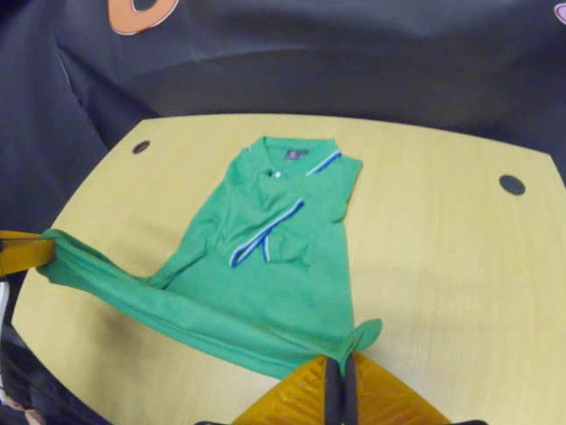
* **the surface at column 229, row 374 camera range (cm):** 27.9
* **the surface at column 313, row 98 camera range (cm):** 57.9
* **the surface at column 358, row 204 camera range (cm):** 42.2
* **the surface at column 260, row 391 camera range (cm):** 25.9
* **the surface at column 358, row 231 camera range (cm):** 38.7
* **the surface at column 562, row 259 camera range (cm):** 26.7
